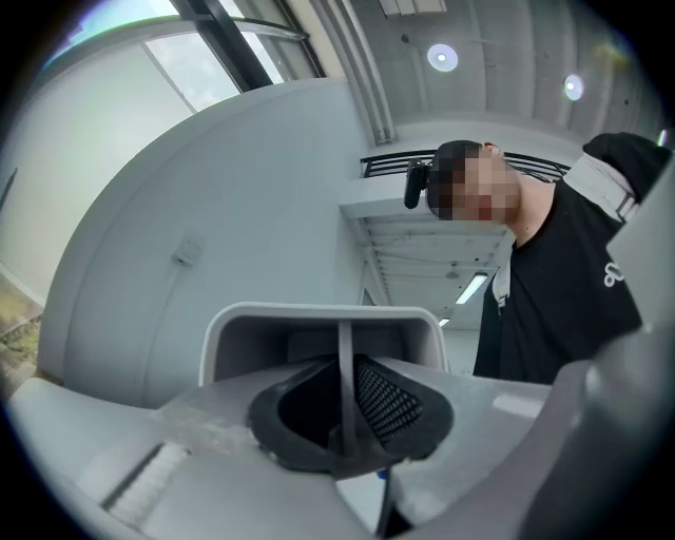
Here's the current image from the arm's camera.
the spot at pixel (419, 283) or the spot at pixel (462, 332) in front: The spot at pixel (419, 283)
depth reading for the spot at pixel (359, 244): 7 feet
spatial distance the spot at pixel (359, 244) to the spot at pixel (462, 332): 15 feet
camera-to-spot at pixel (455, 344) distance: 13 feet
